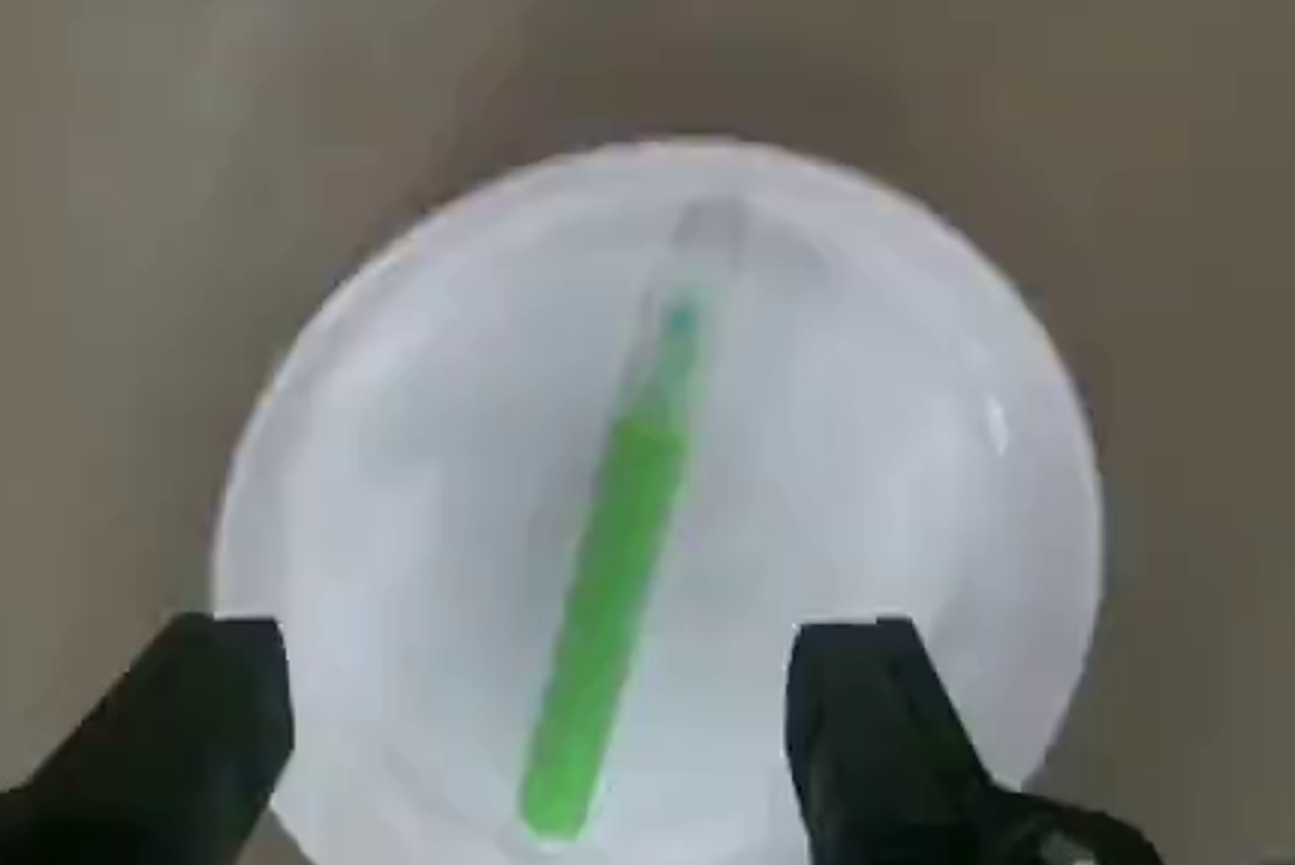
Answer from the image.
(1) Looking at this picture, how long is the green marker (inches)? Just the number.
Solution: 4.9
(2) What is the true 3D distance from the green marker at column 615, row 595 to the white plate at column 944, row 414 (inches)? Just the number.
Solution: 3.1
(3) Test: the green marker width greater than 1.3 in?
Solution: nope
